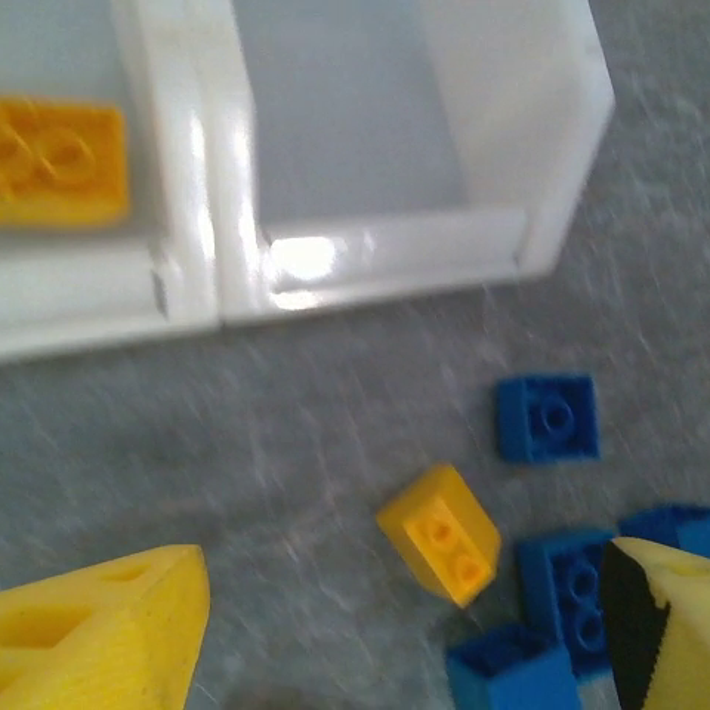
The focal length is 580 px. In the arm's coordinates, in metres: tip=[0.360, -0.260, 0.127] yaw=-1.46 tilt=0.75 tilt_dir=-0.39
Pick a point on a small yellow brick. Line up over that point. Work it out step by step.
Small yellow brick: at (441, 533)
Spot straight below the gripper: (268, 520)
Offset right in the picture: about 0.049 m
Offset up in the picture: about -0.003 m
Picture right, in the arm's axes = (cos(yaw), sin(yaw)) = (cos(-1.46), sin(-1.46)) = (0.111, -0.994)
Picture up, in the arm's axes = (-sin(yaw), cos(yaw)) = (0.994, 0.111)
Move = offset right * picture right + offset up * picture up = 0.049 * (0.111, -0.994) + (-0.003) * (0.994, 0.111) = (0.002, -0.049) m
Goal = tip + move = (0.360, -0.260) + (0.002, -0.049) = (0.362, -0.309) m
Length of the move = sqrt(0.002^2 + (-0.049)^2) = 0.049 m
Lined up before moving (within 0.02 m)? 0.049 >= 0.02, so no
